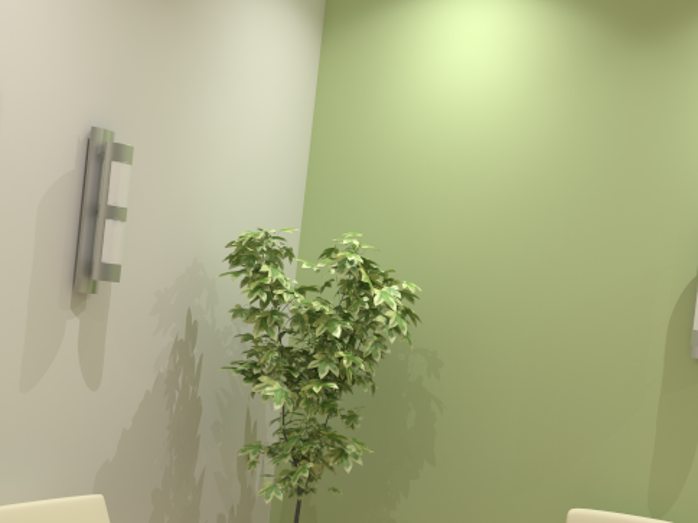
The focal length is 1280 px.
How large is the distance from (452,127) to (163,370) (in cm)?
168

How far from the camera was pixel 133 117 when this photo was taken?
4759 millimetres

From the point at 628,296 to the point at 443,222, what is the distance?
89cm

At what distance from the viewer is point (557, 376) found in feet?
17.6

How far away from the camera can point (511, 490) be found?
5.43 metres

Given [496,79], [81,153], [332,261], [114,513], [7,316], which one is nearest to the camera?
[7,316]

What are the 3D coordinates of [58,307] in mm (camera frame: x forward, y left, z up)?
(4455, 1004, -162)

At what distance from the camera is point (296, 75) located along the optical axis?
19.1 ft

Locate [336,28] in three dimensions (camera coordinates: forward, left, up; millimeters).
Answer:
(5967, 54, 1070)

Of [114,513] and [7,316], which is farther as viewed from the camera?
[114,513]

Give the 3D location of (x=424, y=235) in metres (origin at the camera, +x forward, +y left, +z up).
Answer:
(5.70, -0.34, 0.11)

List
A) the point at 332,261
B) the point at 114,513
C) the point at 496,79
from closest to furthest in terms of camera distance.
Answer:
1. the point at 114,513
2. the point at 332,261
3. the point at 496,79

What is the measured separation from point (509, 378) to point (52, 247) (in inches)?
82.0

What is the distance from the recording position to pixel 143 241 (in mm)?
4872

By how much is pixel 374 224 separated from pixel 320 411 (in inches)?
41.2

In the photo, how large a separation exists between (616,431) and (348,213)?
5.16 ft

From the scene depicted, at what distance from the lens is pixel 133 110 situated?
476 centimetres

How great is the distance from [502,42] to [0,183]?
2399 millimetres

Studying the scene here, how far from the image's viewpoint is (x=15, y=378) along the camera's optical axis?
169 inches

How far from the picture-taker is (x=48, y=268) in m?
4.39

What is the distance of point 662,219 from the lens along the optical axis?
5239 mm

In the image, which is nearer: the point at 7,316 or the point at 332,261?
the point at 7,316

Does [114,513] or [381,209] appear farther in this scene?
[381,209]
